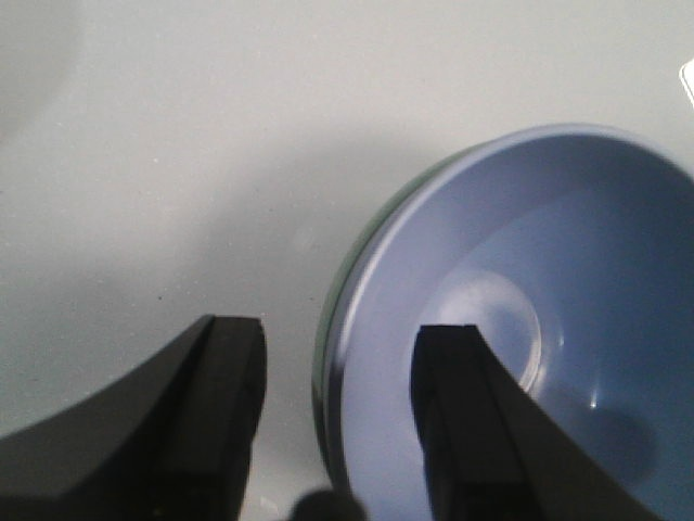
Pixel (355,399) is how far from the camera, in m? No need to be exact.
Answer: Estimated at 0.15 m.
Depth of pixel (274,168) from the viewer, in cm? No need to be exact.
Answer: Around 19 cm.
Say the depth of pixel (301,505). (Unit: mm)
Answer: Estimated at 73 mm.
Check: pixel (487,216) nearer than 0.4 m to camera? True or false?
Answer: True.
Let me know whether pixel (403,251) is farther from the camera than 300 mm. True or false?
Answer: False.
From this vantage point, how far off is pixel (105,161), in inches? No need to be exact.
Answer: 7 in or so.
